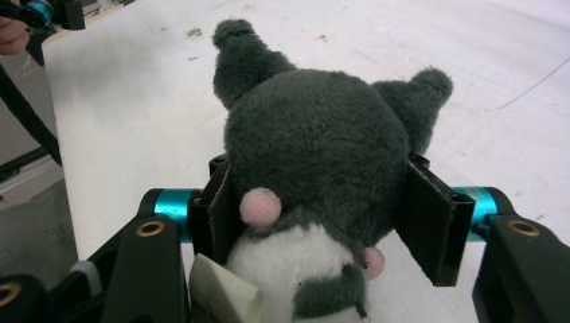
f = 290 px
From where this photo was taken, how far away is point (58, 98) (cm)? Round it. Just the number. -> 31
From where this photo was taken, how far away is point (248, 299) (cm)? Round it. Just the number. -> 6
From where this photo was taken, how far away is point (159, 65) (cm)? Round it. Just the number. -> 31
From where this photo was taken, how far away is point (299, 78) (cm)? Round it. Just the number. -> 9
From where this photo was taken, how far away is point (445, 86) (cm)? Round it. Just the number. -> 11
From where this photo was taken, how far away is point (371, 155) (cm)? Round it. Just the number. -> 8
